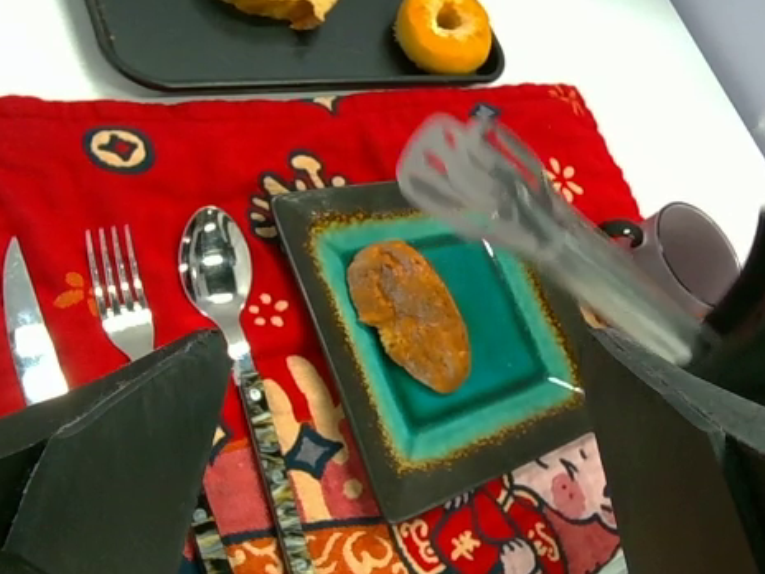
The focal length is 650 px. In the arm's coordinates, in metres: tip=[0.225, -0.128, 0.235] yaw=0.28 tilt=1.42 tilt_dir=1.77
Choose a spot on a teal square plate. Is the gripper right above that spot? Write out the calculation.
Teal square plate: pixel (513, 362)
Spot straight below the gripper: (204, 496)
Gap right in the image ≈ 0.193 m
Gap up in the image ≈ 0.105 m
Image right, in the arm's axes = (cos(yaw), sin(yaw)) = (cos(0.28), sin(0.28)) = (0.961, 0.276)
Image up, in the arm's axes = (-sin(yaw), cos(yaw)) = (-0.276, 0.961)
Move = gap right × image right + gap up × image up = 0.193 × (0.961, 0.276) + 0.105 × (-0.276, 0.961) = (0.156, 0.154) m
Target = tip + move = (0.225, -0.128) + (0.156, 0.154) = (0.381, 0.026) m
Length of the move = √(0.156² + 0.154²) = 0.219 m
Lined up (within 0.02 m)? 0.219 ≥ 0.02, so no
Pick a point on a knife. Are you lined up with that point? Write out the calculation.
Knife: pixel (28, 329)
Spot straight below the gripper: (204, 496)
Gap right in the image ≈ -0.095 m
Gap up in the image ≈ 0.070 m
Image right, in the arm's axes = (cos(yaw), sin(yaw)) = (cos(0.28), sin(0.28)) = (0.961, 0.276)
Image up, in the arm's axes = (-sin(yaw), cos(yaw)) = (-0.276, 0.961)
Move = gap right × image right + gap up × image up = -0.095 × (0.961, 0.276) + 0.070 × (-0.276, 0.961) = (-0.111, 0.041) m
Target = tip + move = (0.225, -0.128) + (-0.111, 0.041) = (0.114, -0.087) m
Length of the move = √((-0.111)² + 0.041²) = 0.118 m
Lined up (within 0.02 m)? 0.118 ≥ 0.02, so no
